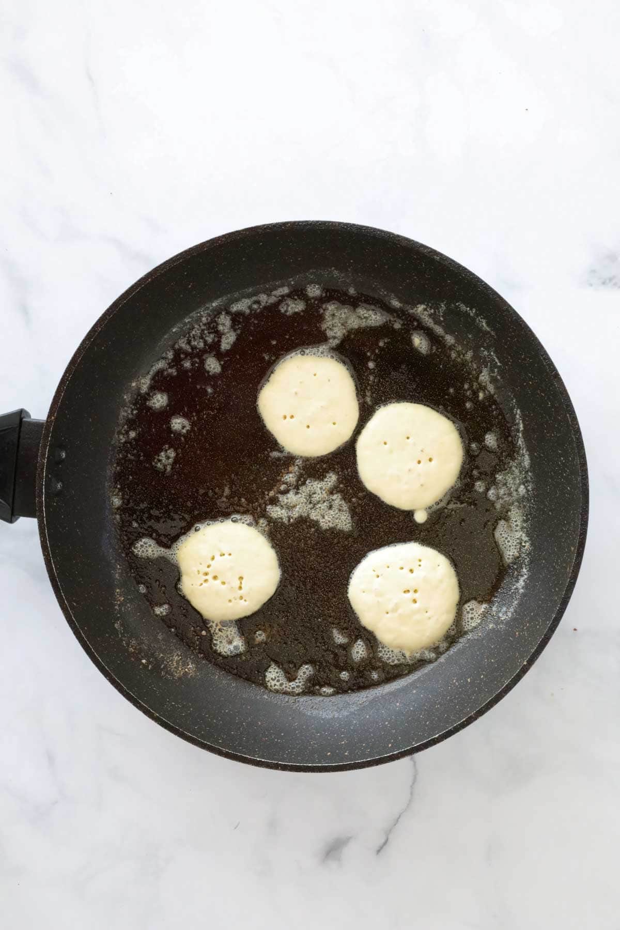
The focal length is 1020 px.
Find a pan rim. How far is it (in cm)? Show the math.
Position in the image: (233, 238)
Endpoints: (84, 339), (542, 651)
Span in the image = √((542 − 84)² + (651 − 339)²) = 554 px
Real span ≈ 26.8 cm
Depth = focal length × real span ÷ span in the image = 1020 × 26.8 ÷ 554 = 49.3 cm
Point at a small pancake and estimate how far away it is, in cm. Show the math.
Position in the image: (405, 595)
Endpoints: (361, 560), (446, 630)
Span in the image = √((446 − 361)² + (630 − 560)²) = 110 px
Real span ≈ 5.9 cm
Depth = focal length × real span ÷ span in the image = 1020 × 5.9 ÷ 110 = 54.7 cm
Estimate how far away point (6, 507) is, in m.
0.496
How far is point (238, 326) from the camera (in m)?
0.549
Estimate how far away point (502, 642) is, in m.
0.543
